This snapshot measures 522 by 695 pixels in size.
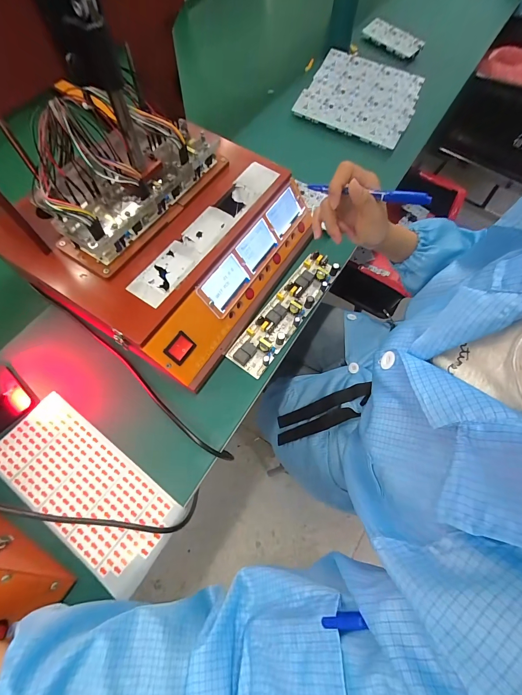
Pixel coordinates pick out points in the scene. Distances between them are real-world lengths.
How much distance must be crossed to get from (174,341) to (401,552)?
30.8 cm

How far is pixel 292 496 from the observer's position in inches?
39.95

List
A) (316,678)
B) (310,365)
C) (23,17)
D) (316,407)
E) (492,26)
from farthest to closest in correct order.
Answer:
(492,26) → (310,365) → (316,407) → (23,17) → (316,678)

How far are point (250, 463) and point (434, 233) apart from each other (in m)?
0.892

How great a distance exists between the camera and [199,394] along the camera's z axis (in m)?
0.423

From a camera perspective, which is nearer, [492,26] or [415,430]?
[415,430]

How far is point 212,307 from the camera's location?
0.403 meters

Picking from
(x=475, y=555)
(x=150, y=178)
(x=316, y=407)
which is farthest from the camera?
(x=316, y=407)

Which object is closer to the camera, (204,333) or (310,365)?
(204,333)

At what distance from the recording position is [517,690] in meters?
0.127

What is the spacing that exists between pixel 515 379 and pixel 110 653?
37.9 centimetres

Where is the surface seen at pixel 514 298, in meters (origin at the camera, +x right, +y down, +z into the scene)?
(0.179, -0.035, 0.207)

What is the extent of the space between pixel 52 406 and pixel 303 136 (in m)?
0.696

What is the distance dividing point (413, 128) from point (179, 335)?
27.67 inches

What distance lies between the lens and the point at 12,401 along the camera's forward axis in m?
0.394

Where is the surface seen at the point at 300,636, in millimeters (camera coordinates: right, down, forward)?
(32, 230, 233)

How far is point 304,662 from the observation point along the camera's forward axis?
0.727 feet

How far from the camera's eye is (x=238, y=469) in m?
1.024

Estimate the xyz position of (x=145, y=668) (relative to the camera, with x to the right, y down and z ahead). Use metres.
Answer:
(-0.097, 0.270, 0.246)

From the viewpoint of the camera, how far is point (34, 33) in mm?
254

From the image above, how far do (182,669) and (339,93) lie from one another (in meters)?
0.972

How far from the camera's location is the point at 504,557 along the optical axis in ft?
0.522
